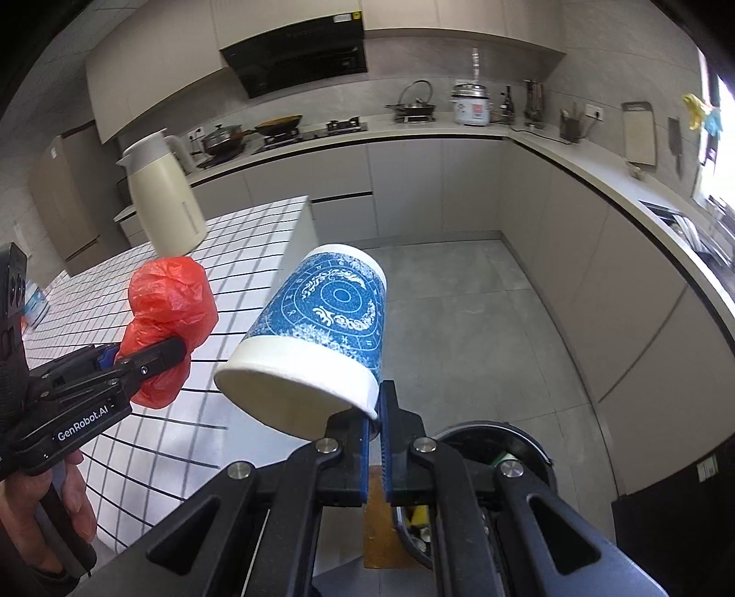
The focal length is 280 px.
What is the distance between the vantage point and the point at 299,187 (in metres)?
1.557

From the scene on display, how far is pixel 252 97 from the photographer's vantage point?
1443 mm

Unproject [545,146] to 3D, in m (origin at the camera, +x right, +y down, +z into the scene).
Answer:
(0.877, -0.846, 1.000)

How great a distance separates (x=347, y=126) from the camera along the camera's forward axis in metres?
1.484

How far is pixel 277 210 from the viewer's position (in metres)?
0.532

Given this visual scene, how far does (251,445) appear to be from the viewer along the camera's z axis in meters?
0.252

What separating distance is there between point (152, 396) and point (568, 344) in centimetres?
148.2

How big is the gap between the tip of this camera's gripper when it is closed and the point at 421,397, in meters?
1.073

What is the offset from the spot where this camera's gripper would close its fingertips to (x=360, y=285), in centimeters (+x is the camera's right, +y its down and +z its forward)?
(-0.5, -5.0, -1.0)

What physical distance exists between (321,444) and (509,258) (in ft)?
6.283

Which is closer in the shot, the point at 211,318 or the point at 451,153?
the point at 211,318

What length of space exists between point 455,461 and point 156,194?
0.589 meters

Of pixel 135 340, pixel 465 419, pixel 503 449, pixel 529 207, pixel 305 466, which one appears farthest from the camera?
pixel 529 207

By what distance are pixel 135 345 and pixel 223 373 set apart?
100mm

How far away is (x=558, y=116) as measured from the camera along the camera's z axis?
125.8 cm

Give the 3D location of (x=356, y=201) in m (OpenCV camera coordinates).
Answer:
(-0.078, -0.719, 1.658)

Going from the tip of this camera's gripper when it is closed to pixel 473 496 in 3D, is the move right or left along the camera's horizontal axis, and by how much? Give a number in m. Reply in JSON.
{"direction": "right", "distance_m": 0.023}

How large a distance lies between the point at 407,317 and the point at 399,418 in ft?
4.514

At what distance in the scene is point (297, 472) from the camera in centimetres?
6.4

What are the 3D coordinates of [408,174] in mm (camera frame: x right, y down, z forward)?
(232, -850, 1516)

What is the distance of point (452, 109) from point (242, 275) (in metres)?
2.079

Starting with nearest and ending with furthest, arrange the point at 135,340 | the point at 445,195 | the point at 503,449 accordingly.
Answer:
1. the point at 135,340
2. the point at 503,449
3. the point at 445,195

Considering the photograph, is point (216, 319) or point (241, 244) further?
point (241, 244)

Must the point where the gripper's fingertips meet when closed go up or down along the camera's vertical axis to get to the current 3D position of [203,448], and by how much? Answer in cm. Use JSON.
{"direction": "down", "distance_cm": 8.4}

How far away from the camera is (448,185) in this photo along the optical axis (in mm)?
1561

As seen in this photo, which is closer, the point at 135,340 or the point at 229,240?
the point at 135,340

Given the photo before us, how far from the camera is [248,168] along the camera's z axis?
1.428 meters
